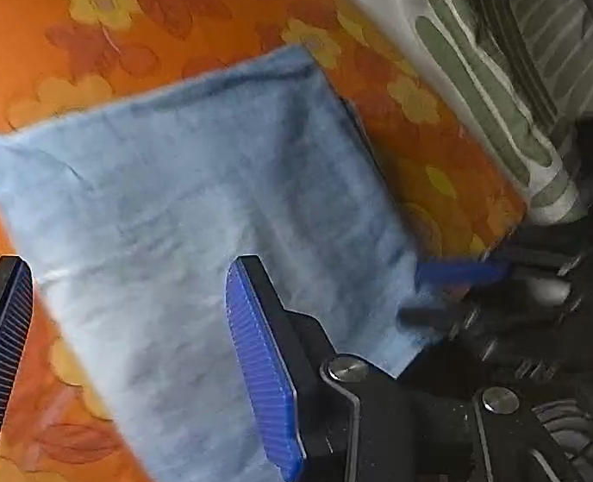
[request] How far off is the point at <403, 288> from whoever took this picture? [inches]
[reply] 13.6
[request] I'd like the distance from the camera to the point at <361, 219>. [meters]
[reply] 0.346
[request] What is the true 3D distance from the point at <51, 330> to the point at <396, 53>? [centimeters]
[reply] 44.0
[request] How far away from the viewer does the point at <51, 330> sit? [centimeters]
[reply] 27.1
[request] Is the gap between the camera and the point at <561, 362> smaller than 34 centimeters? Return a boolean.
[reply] true
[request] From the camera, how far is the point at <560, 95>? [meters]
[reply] 0.821
